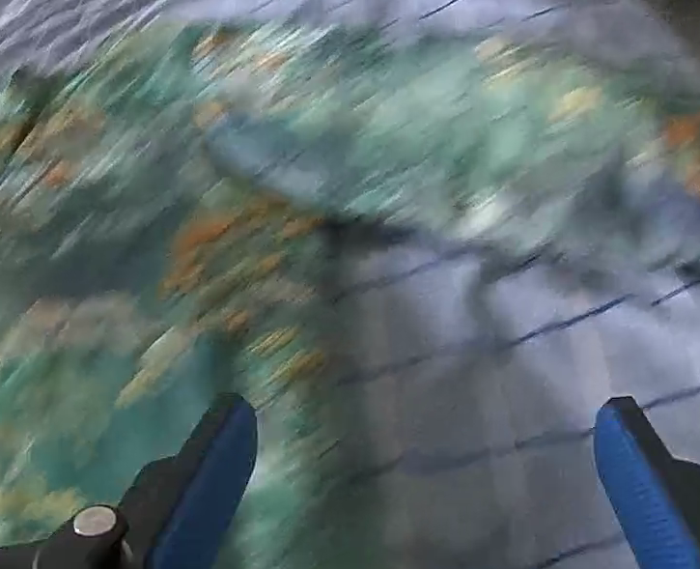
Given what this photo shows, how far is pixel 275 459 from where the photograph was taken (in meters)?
0.217

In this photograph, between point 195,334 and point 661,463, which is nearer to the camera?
point 661,463

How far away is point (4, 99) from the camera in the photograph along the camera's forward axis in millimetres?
526

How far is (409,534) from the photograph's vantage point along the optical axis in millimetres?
220

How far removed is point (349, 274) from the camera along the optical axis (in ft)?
1.035

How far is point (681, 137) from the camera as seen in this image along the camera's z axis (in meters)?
0.278

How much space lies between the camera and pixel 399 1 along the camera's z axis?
1.730ft

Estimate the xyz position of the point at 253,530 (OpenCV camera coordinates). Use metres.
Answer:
(-0.036, 0.087, 0.198)

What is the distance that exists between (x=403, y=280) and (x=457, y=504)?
0.120 meters

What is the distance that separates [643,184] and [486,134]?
9.7cm

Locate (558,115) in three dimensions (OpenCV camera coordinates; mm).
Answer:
(118, -96, 316)

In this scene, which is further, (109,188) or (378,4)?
(378,4)

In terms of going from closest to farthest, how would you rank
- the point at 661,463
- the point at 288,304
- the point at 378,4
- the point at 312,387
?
the point at 661,463
the point at 312,387
the point at 288,304
the point at 378,4

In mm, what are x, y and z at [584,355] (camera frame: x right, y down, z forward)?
(104, 33, 252)

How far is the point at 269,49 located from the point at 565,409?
36.0 centimetres

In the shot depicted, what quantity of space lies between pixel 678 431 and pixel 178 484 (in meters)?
0.206

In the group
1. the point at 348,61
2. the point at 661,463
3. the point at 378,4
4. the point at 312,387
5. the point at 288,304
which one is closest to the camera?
the point at 661,463

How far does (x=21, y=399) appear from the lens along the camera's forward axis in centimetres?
25.7

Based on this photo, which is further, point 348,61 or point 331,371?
point 348,61

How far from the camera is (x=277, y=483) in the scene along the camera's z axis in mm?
210

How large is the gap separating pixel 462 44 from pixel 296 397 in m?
0.276

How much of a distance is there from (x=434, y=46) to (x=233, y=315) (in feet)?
0.798

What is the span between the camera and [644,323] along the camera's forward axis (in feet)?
0.815
